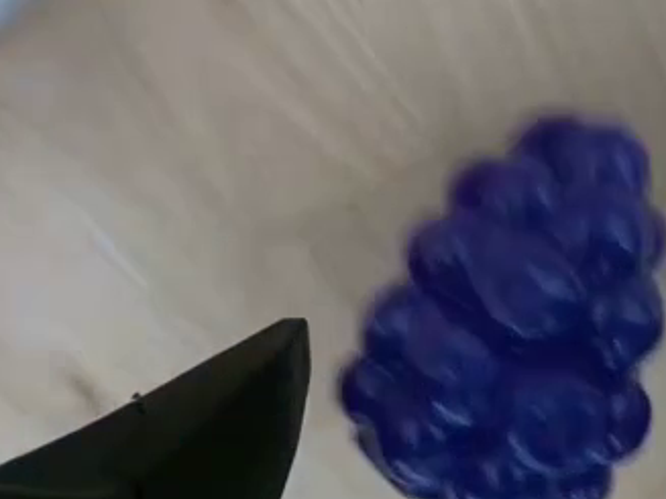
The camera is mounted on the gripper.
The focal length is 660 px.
Query: Looking at this photo, is the point at <634, 76> farther from the camera than the point at <375, 292>? Reply YES or NO.
Result: NO
Query: Say whether the point at <567, 9> sits closer to the lens than the point at <3, 180> does. Reply YES or NO.
Result: YES
Query: What's the z-distance of the point at <587, 445> from the camera?
Result: 8.3 cm
Query: Find the depth of the point at <60, 17>.
Result: 13.6 cm
Query: What depth does the camera see the point at <184, 64> at?
Result: 13.0 cm
